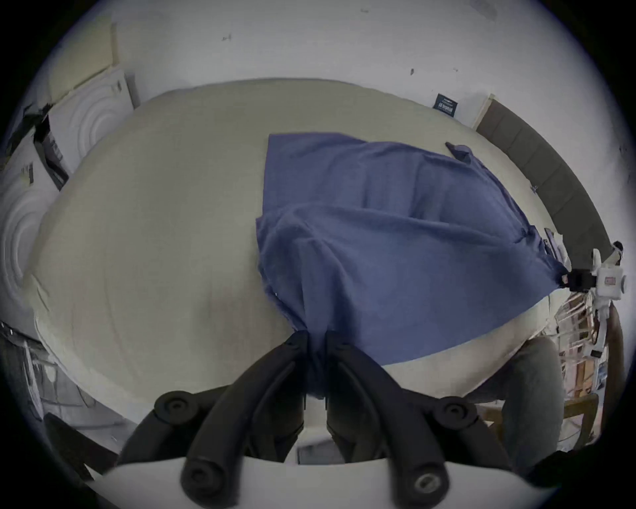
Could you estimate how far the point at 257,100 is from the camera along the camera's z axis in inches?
14.75

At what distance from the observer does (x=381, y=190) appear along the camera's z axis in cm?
24.1

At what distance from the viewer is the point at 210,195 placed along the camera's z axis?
0.198 metres

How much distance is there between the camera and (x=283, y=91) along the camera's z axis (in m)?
0.441

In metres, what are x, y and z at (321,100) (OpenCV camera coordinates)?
(0.009, -0.435, 0.413)

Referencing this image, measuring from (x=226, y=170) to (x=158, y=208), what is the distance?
0.348 feet

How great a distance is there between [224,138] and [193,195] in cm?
14.1

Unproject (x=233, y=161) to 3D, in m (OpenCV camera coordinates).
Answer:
(-0.123, -0.135, 0.230)

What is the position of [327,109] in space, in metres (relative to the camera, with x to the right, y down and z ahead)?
(0.021, -0.360, 0.373)

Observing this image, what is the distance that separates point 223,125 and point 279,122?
114mm

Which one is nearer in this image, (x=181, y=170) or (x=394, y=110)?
(x=181, y=170)

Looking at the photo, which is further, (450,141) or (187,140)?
(450,141)

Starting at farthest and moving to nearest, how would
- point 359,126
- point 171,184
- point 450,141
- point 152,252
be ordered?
1. point 450,141
2. point 359,126
3. point 171,184
4. point 152,252

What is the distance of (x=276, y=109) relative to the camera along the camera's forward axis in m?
0.340

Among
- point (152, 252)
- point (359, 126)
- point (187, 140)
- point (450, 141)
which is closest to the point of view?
point (152, 252)

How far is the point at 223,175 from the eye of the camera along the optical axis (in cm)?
21.7

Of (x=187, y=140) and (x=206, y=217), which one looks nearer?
(x=206, y=217)

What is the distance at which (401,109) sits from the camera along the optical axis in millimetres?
520

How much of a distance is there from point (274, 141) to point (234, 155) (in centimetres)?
6.6

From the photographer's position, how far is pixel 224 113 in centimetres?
31.7

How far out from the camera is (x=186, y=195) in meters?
0.195

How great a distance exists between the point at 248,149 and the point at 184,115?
0.334m

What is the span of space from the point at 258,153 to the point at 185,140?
0.586ft
